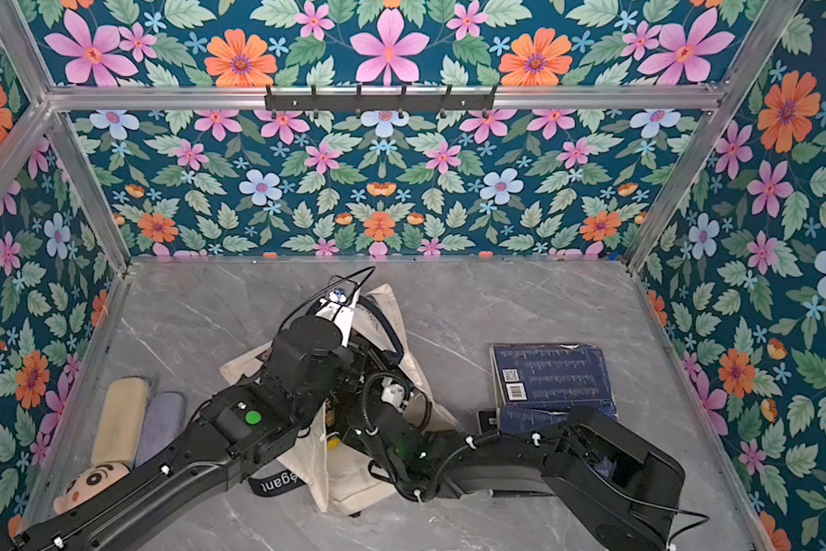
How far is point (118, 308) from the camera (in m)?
1.17
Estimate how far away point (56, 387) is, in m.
1.02
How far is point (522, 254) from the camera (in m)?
1.27
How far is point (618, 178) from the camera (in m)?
1.10
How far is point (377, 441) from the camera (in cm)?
70.2
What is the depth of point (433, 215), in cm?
117.9
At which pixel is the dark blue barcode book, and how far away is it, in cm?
(561, 375), 97.2 cm
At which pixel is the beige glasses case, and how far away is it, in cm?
(125, 407), 95.4 cm
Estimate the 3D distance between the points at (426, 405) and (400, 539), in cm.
22.2
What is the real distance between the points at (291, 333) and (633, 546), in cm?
37.3
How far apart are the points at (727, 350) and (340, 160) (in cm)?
80.7
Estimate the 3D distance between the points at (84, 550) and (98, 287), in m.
0.90
